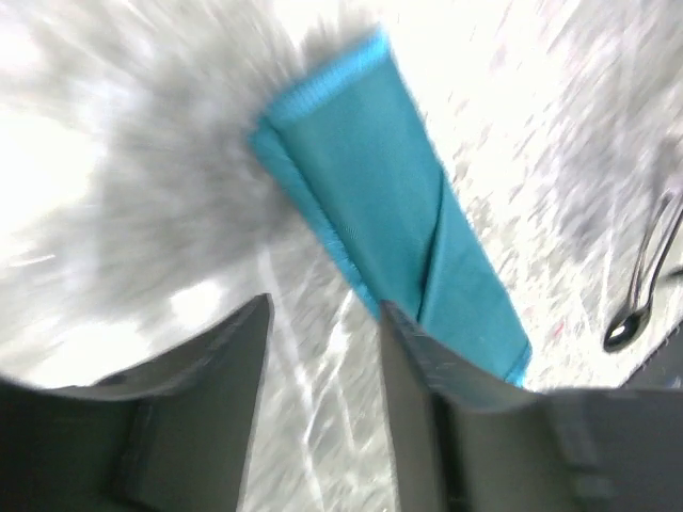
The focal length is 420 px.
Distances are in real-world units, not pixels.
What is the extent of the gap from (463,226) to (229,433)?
185mm

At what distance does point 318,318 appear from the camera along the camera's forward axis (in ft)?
0.762

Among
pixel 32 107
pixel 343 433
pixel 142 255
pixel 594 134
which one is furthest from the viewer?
pixel 594 134

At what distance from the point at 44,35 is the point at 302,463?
244 mm

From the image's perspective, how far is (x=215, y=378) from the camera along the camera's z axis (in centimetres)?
8.8

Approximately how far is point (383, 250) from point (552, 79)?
17.2 cm

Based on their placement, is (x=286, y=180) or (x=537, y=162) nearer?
(x=286, y=180)

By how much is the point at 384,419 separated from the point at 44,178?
229 millimetres

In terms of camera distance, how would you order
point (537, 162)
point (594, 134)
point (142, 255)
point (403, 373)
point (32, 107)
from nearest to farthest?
point (403, 373), point (32, 107), point (142, 255), point (537, 162), point (594, 134)

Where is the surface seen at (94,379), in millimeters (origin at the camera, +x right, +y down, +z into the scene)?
(-110, 54, 186)

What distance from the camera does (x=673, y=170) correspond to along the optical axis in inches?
14.39

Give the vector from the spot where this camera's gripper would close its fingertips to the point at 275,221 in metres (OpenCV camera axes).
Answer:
(-0.026, -0.036, 0.058)

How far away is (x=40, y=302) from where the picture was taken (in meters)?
0.169

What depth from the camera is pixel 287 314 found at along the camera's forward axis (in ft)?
0.730

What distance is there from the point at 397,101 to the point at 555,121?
0.482 feet

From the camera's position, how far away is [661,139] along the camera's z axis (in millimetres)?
346

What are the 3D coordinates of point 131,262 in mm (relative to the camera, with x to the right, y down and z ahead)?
(-91, 2, 181)

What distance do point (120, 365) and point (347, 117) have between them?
15.2cm

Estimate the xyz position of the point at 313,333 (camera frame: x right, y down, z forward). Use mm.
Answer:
(-15, 42, 233)

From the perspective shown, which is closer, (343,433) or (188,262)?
(188,262)

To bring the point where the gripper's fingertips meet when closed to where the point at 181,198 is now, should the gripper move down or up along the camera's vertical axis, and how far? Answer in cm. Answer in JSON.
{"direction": "up", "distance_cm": 4.4}

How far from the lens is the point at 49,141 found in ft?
0.519

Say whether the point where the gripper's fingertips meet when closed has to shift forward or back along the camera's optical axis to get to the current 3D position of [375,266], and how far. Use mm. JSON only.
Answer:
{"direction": "forward", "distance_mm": 68}

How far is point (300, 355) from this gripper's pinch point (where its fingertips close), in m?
0.092

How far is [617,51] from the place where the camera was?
0.968 feet

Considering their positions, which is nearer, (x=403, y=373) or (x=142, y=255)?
(x=403, y=373)

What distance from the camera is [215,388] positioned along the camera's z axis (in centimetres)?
8.9
